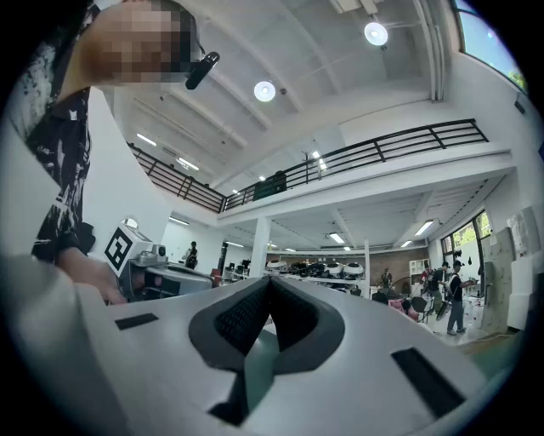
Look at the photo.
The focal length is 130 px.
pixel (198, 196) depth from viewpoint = 15.2ft
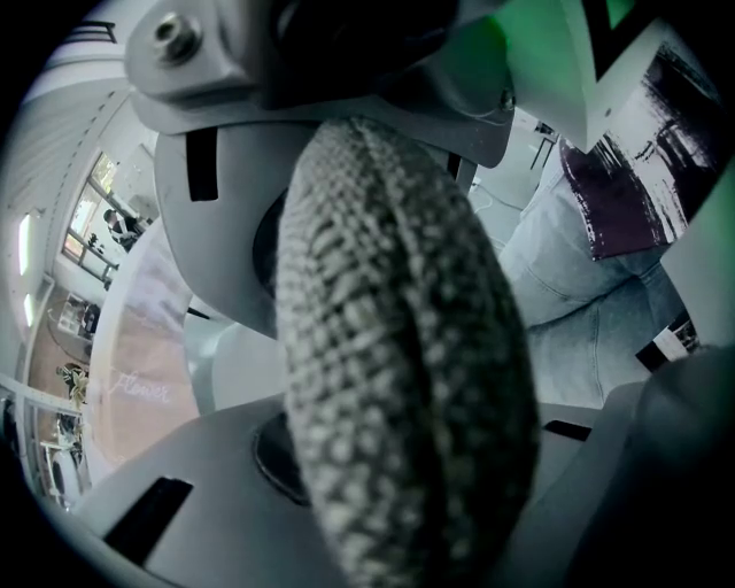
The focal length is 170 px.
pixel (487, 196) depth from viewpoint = 3.8ft
